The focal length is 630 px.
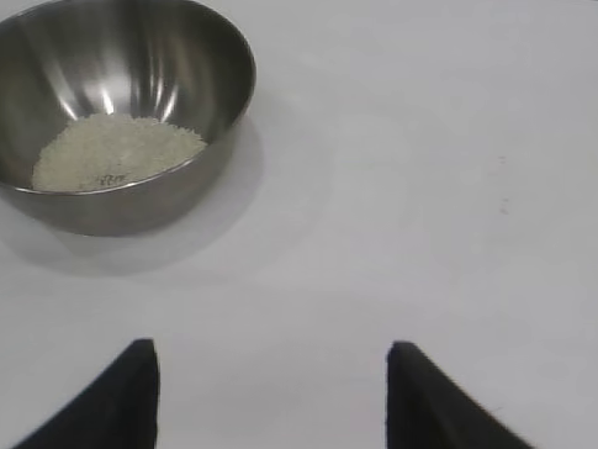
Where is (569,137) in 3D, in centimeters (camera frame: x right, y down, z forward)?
(20.4, -6.6, 49.0)

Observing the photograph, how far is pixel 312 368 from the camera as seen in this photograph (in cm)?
36.0

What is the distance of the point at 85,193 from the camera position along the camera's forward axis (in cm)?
34.5

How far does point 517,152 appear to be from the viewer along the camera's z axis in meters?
0.48

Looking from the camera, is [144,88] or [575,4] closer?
[144,88]

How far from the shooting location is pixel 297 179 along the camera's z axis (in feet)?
1.51

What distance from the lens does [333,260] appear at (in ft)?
1.35

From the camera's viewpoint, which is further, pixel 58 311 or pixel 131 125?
pixel 131 125

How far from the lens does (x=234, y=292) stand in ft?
1.29

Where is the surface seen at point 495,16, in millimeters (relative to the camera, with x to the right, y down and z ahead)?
(184, -195, 605)

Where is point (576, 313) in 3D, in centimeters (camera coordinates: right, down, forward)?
(16.5, 5.3, 38.7)

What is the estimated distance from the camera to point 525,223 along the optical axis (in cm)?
43.3

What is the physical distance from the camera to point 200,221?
1.419 ft

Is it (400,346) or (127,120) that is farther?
(127,120)

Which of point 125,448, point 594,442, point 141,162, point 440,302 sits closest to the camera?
point 125,448

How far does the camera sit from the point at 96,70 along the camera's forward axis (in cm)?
49.3

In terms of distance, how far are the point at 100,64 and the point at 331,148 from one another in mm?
193

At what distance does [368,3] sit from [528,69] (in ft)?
0.56

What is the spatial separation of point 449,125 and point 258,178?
15.9 centimetres

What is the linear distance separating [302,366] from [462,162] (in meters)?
0.21

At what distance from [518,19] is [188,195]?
38.1cm

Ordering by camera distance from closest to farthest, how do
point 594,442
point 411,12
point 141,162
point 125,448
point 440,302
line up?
point 125,448, point 594,442, point 440,302, point 141,162, point 411,12

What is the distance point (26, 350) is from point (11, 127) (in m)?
0.17
